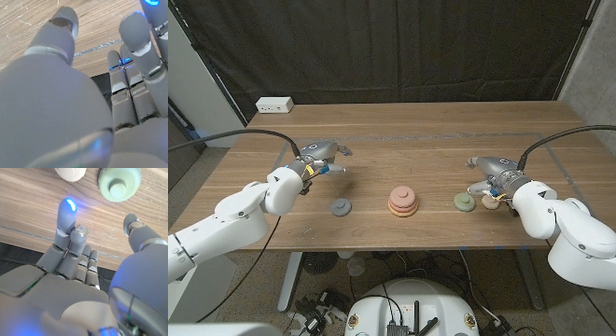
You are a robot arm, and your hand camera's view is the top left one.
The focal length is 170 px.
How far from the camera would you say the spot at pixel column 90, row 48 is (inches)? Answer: Its depth is about 16.4 in.
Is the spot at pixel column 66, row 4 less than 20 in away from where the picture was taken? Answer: yes
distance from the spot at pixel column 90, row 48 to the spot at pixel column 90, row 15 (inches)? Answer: Looks like 5.6 in.
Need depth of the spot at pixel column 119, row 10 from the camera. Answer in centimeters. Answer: 26.5 cm, roughly.
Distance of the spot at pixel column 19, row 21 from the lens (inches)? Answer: Its depth is about 11.1 in.
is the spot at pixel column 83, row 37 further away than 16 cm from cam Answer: yes
